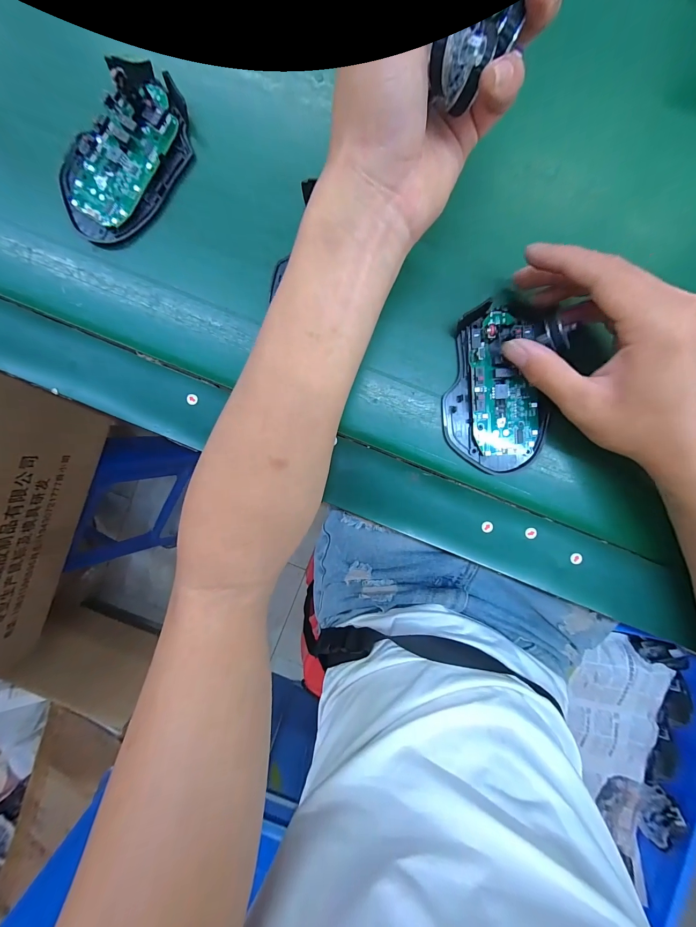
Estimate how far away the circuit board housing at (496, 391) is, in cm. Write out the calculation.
Opposite edges: (520, 301), (474, 466)
Physical span ≈ 11.9 cm
Span in the image = √((520 − 474)² + (466 − 301)²) = 171 px
Focal length ≈ 320 px
Depth = focal length × physical span / span in the image = 320 × 11.9 / 171 = 22.3 cm
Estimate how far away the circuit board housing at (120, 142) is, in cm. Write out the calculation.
Opposite edges: (165, 71), (93, 244)
Physical span ≈ 13.1 cm
Span in the image = √((165 − 93)² + (244 − 71)²) = 187 px
Depth = focal length × physical span / span in the image = 320 × 13.1 / 187 = 22.4 cm
